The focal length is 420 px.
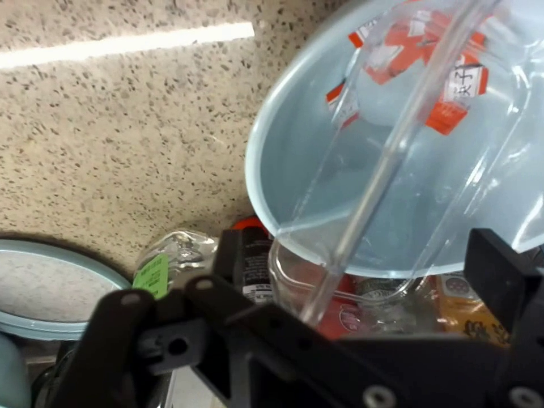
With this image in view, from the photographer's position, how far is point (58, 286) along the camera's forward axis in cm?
41.8

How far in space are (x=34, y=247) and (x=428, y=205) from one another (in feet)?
1.026

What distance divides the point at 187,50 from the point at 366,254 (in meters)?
0.153

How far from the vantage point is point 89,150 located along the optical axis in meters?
0.287

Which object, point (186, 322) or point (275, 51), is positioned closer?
point (186, 322)

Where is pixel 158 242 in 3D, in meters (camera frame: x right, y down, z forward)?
(-0.098, 0.033, 0.359)

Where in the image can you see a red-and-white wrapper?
(462, 90)

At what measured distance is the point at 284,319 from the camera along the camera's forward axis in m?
0.093

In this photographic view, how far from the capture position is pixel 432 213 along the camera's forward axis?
0.796 feet

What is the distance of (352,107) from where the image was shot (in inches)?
9.48

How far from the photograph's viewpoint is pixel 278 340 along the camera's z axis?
0.086 meters

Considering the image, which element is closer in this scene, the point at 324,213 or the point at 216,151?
the point at 324,213

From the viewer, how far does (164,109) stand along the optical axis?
0.862 ft

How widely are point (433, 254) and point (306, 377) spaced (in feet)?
0.601

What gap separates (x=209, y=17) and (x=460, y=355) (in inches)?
7.83

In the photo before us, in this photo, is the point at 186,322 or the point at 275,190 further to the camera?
the point at 275,190

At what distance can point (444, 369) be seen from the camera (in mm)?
86

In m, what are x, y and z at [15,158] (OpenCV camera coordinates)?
(-0.177, -0.031, 0.290)
